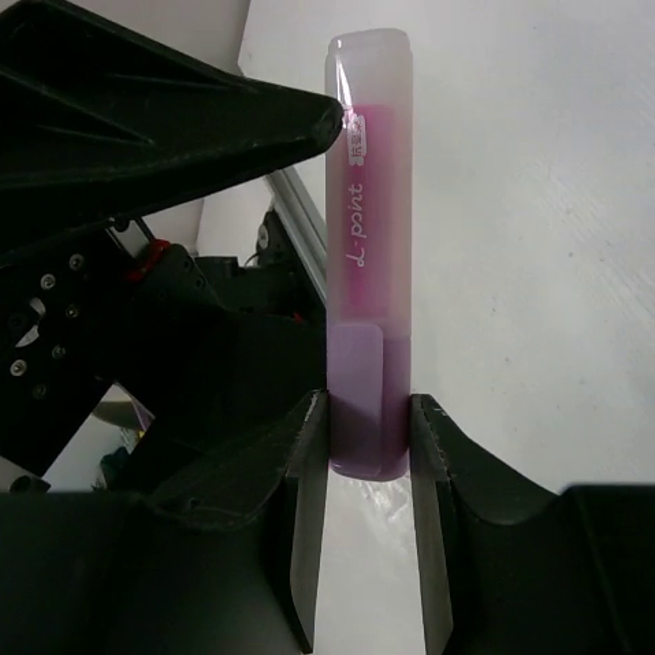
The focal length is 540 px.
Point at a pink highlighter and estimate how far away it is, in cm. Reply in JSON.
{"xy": [367, 62], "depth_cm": 13.2}
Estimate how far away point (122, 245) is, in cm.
17.7
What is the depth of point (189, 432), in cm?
17.9
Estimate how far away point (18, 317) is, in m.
0.144
